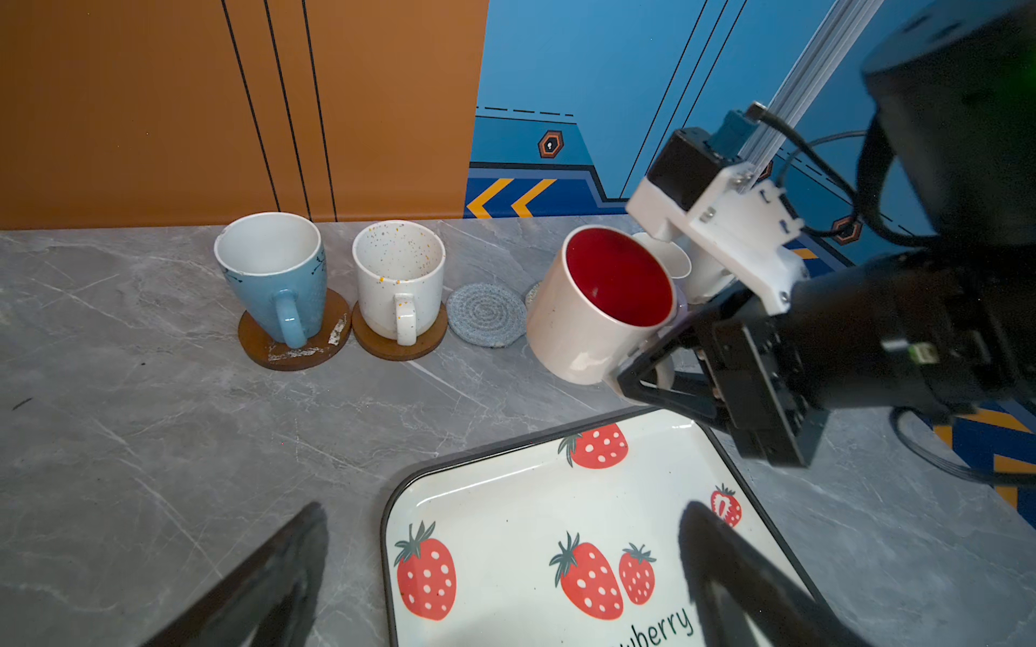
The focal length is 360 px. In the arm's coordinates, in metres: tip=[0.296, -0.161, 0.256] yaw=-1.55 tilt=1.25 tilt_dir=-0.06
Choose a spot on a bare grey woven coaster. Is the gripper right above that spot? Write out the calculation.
Bare grey woven coaster: pixel (485, 315)
Going straight down, the gripper lands at: (430, 638)
Error right in the image ≈ 0.030 m
Error up in the image ≈ 0.300 m
Image right, in the arm's axes = (cos(yaw), sin(yaw)) = (cos(-1.55), sin(-1.55)) = (0.021, -1.000)
Image up, in the arm's axes = (-sin(yaw), cos(yaw)) = (1.000, 0.021)
Move = error right × image right + error up × image up = 0.030 × (0.021, -1.000) + 0.300 × (1.000, 0.021) = (0.301, -0.024) m
Goal = tip + move = (0.296, -0.161) + (0.301, -0.024) = (0.597, -0.185) m
Distance to move = √(0.301² + (-0.024)²) = 0.302 m
Lined up (within 0.02 m)? 0.302 ≥ 0.02, so no
